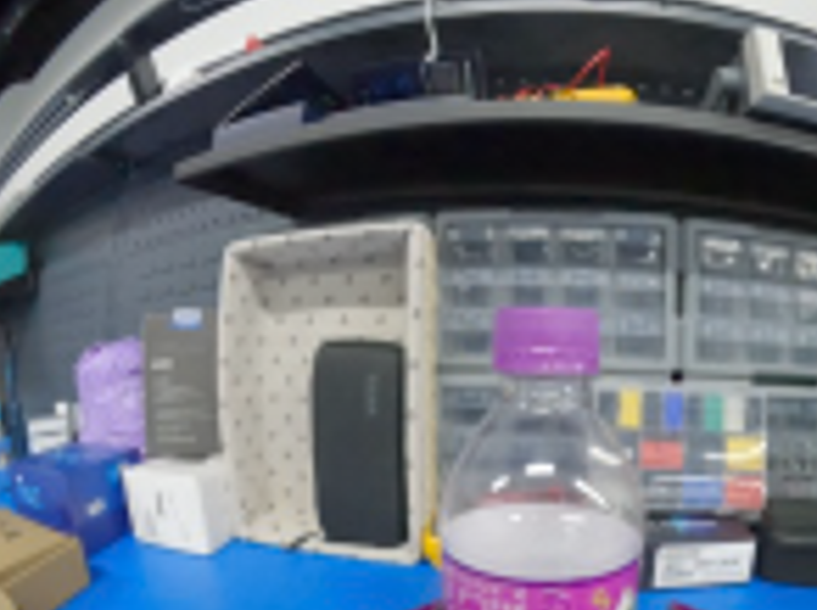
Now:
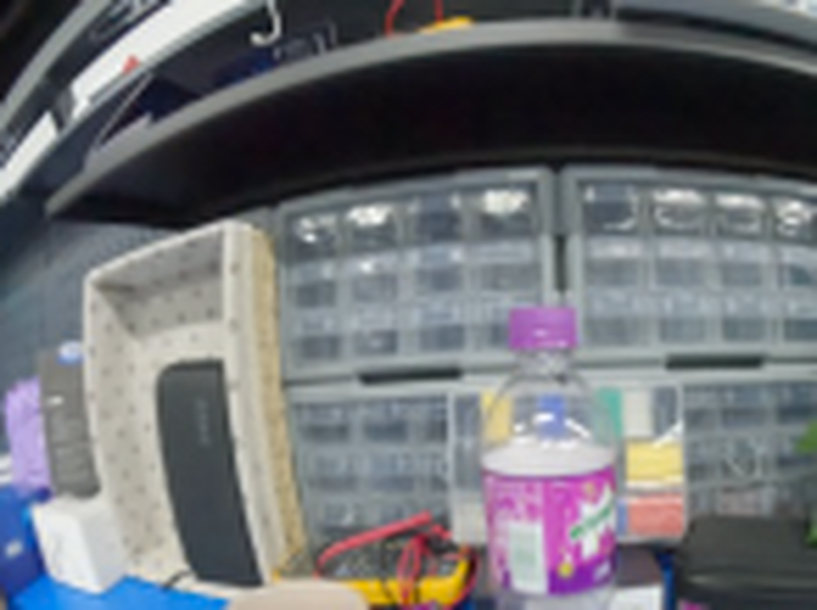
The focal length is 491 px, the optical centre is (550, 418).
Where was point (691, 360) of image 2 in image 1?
[769, 378]
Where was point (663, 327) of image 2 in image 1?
[751, 351]
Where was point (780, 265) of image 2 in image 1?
out of view
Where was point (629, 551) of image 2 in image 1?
[723, 518]
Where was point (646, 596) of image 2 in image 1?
[741, 549]
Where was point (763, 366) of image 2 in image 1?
out of view
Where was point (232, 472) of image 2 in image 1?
[396, 441]
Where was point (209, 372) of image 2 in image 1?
[385, 351]
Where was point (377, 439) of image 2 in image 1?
hidden
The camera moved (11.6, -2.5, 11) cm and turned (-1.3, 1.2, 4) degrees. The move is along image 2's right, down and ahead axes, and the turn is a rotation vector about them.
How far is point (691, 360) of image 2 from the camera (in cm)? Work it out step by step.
In image 1: (769, 378)
Lens distortion: too large to triangulate
Depth by eye ≈ 43.7 cm
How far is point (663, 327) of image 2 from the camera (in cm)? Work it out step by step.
In image 1: (751, 351)
Lens distortion: too large to triangulate
Depth by eye ≈ 43.0 cm
